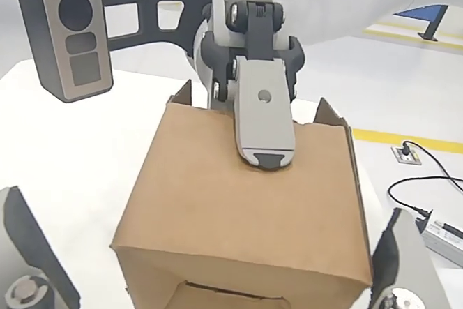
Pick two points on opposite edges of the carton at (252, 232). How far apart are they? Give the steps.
True size ~ 8.0 cm
Opposite edges: (122, 217), (367, 247)
Size in pixels = sqrt((367 - 122)**2 + (247 - 217)**2) = 247 px
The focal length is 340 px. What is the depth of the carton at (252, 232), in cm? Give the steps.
Distance = focal length * true size / size in pixels = 340 * 8.0 / 247 = 11.0 cm
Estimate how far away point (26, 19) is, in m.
0.16
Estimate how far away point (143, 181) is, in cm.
11.8
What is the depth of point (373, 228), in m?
0.43
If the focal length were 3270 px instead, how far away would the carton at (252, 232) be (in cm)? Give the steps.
Distance = focal length * true size / size in pixels = 3270 * 8.0 / 247 = 105.9 cm
